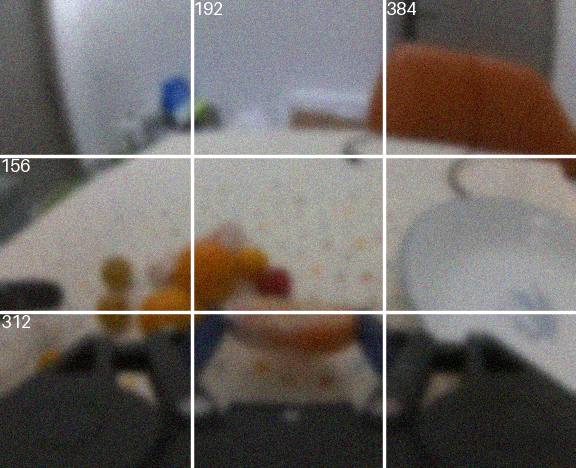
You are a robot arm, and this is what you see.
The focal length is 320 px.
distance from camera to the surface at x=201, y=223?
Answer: 12.0 inches
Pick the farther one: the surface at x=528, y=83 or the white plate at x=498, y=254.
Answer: the surface at x=528, y=83
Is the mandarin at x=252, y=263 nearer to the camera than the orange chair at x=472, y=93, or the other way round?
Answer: the mandarin
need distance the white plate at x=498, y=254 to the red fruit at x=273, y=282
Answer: 7.2 inches
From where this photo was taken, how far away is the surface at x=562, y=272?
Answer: 7.6 inches
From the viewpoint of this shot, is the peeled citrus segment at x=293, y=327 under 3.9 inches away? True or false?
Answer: false
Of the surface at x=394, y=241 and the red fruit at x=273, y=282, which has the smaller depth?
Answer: the red fruit at x=273, y=282
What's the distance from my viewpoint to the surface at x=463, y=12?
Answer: 43.0 inches
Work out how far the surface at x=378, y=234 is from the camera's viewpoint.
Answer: 10.6 inches
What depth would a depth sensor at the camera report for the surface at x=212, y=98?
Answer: 71.6 inches
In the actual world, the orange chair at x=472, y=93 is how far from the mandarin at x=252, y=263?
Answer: 23.0 inches
